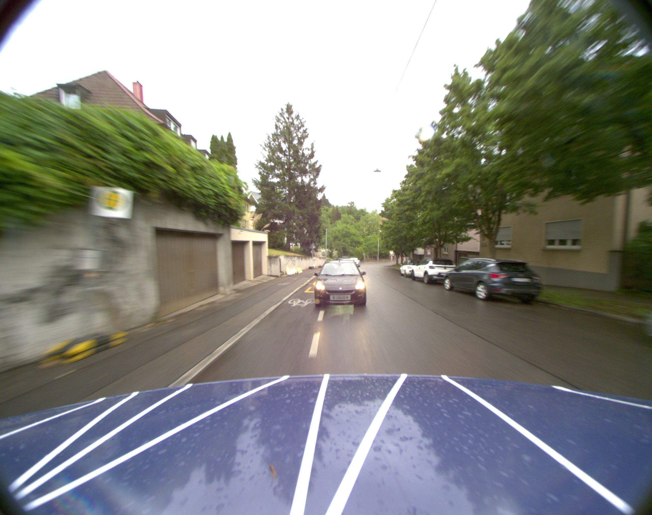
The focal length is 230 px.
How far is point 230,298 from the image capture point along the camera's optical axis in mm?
9059

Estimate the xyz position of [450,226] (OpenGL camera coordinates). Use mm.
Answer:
(9269, 2515, -17212)

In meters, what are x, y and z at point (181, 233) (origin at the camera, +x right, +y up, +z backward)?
(-4.08, 0.73, -6.44)

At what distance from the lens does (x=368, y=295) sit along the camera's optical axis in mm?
9821

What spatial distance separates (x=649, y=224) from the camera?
9605mm

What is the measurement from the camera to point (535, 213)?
538 inches

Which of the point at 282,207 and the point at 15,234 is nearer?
the point at 15,234

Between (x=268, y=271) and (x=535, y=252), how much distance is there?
55.2 feet

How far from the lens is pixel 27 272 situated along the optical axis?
10.5ft

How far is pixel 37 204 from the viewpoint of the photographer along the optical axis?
2.68m

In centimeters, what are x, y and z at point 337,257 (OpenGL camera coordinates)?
(300, 81, -6686)

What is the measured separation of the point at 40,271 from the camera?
3.33 meters

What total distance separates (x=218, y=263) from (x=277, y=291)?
311 cm

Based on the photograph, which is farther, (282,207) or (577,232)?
(282,207)

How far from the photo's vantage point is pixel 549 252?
12.8m

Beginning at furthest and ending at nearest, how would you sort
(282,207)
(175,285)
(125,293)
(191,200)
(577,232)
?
1. (282,207)
2. (577,232)
3. (175,285)
4. (191,200)
5. (125,293)

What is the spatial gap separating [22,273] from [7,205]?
3.23 feet

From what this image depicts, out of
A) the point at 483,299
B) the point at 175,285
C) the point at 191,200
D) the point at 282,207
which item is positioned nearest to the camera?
the point at 191,200

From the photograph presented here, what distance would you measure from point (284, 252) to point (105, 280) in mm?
22611

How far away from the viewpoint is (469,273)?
30.9 ft

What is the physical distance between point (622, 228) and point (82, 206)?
17.5 meters

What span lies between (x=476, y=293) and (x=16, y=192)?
11.2m

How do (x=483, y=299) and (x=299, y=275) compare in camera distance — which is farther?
(x=299, y=275)
